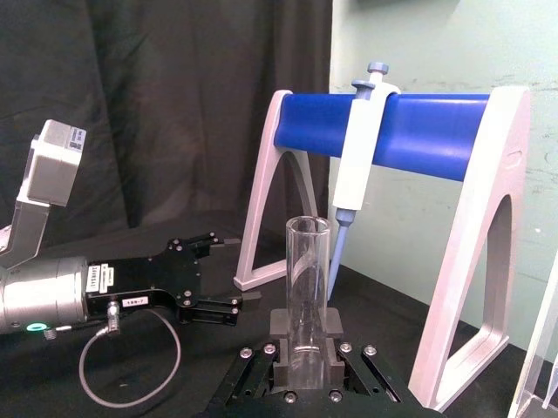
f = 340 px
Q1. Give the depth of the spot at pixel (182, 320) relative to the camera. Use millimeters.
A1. ~308 millimeters

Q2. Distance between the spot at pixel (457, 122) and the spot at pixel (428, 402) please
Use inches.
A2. ~9.1 inches

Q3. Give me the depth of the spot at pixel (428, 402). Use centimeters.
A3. ~28.2 centimeters

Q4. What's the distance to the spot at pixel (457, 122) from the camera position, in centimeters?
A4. ~27.4 centimeters

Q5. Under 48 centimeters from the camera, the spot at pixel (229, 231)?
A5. no

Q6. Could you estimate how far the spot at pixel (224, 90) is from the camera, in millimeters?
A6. ~747 millimeters

